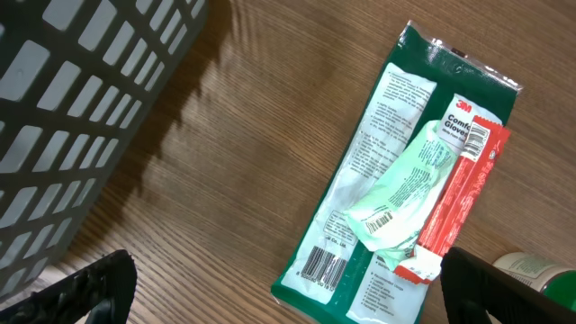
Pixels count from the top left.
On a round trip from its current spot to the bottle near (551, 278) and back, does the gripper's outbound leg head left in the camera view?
No.
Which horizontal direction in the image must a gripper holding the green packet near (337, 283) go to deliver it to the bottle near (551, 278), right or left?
Right.
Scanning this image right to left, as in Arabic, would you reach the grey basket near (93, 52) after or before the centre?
After.
